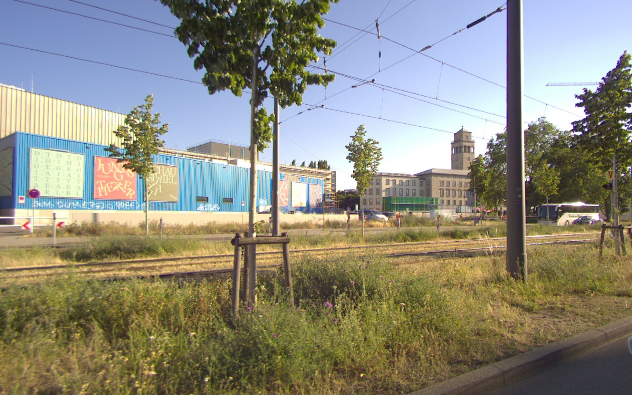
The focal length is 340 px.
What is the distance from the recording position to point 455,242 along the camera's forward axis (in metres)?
16.2

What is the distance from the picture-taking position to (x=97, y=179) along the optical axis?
35.7 meters

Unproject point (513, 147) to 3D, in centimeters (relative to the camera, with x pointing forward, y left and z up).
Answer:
(694, -401, 98)

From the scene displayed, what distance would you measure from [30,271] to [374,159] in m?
16.5

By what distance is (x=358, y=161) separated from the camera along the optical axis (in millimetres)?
18889

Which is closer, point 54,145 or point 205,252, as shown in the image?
point 205,252

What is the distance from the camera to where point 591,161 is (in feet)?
34.7

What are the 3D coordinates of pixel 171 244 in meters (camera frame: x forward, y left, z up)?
(12.27, 5.23, -1.64)

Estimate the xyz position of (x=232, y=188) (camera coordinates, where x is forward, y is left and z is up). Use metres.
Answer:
(50.77, 12.40, 1.31)

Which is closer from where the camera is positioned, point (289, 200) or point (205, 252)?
point (205, 252)

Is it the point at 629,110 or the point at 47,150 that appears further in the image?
the point at 47,150

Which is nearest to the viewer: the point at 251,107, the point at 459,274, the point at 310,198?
the point at 251,107

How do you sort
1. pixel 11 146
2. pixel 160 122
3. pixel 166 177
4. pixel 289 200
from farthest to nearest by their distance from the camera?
pixel 289 200 → pixel 166 177 → pixel 11 146 → pixel 160 122

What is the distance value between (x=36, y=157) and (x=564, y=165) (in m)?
78.0

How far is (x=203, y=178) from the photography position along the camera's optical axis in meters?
46.5

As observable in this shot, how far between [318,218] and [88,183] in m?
24.1

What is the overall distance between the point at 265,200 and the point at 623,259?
50.7 meters

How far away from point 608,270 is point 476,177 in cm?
2011

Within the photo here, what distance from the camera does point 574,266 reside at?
7.35 metres

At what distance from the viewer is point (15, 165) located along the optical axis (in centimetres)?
3021

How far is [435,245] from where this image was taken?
14.9 m

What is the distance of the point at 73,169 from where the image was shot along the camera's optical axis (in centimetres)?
3397

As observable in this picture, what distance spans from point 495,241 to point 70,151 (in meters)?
37.9
